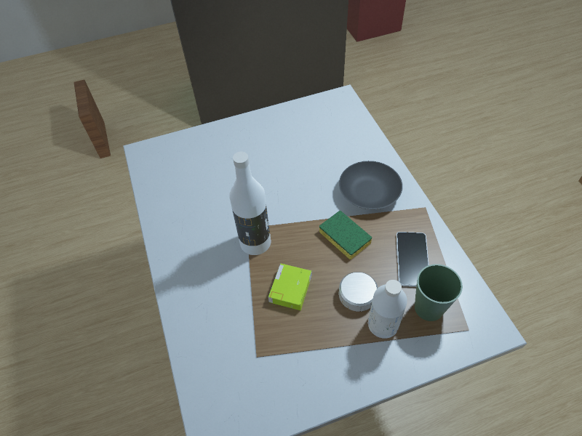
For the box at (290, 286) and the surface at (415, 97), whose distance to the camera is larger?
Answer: The surface at (415, 97).
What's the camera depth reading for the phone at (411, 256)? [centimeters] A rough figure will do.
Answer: 114 centimetres.
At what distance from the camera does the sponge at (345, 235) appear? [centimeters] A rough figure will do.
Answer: 116 centimetres.
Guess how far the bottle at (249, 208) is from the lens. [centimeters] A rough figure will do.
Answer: 102 centimetres.
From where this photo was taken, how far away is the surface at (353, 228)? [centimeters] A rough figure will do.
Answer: 117 centimetres.
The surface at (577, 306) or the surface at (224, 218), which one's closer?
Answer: The surface at (224, 218).
